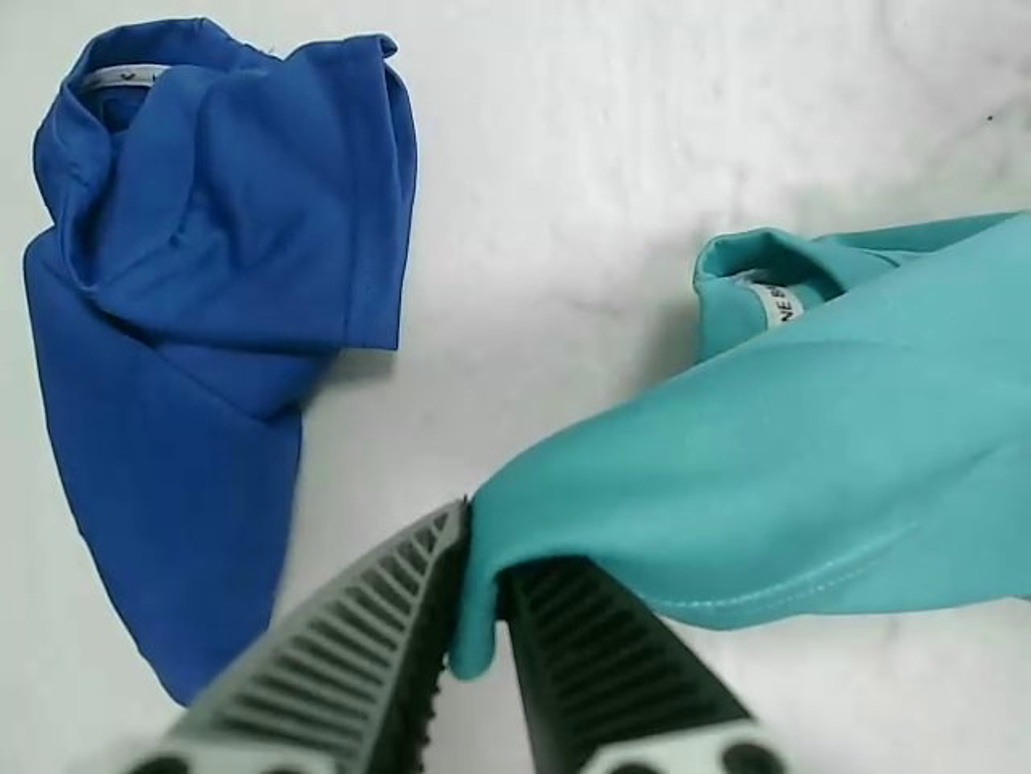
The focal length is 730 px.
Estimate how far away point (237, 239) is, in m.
0.246
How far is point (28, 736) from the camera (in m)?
0.331
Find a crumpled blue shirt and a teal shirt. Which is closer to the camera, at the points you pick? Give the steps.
Crumpled blue shirt: at (208, 321), depth ≈ 23.7 cm
Teal shirt: at (804, 468), depth ≈ 11.8 cm
Compare the depths: 11.8 < 23.7
Closer to the camera: teal shirt
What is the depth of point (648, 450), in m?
0.118
